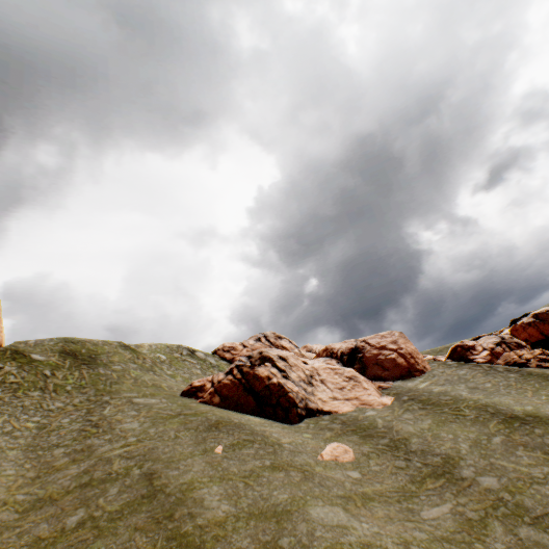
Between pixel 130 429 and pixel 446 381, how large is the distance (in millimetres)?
26618

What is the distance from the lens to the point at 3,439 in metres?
23.2

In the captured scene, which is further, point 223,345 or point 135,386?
point 223,345

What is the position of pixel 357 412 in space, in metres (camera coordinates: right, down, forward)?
(6.77, 11.15, 26.74)

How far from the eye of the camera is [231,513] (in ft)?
46.6

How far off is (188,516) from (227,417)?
35.7 ft

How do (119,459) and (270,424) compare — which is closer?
(119,459)

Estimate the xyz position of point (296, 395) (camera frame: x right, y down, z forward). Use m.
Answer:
(2.00, 10.21, 28.14)

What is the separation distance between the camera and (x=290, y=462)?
18.7m

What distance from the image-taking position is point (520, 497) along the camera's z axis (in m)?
14.6

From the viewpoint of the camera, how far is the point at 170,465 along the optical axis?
1835 cm

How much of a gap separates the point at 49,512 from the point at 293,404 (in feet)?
53.8

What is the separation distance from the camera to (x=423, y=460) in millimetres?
18586

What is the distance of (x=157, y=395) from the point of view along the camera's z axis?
31046mm

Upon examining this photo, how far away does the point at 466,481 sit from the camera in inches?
640

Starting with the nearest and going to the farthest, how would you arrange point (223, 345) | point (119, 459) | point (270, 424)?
1. point (119, 459)
2. point (270, 424)
3. point (223, 345)

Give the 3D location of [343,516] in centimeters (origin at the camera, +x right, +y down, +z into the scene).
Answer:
(294, 1009, 1398)

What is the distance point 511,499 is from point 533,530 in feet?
5.73

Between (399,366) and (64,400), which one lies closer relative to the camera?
(64,400)

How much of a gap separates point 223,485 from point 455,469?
12.1 m

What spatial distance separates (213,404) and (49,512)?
1402 cm

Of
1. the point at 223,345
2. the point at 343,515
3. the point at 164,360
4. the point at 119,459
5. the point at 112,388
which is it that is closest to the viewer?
the point at 343,515

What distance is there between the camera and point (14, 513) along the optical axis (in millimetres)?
15923
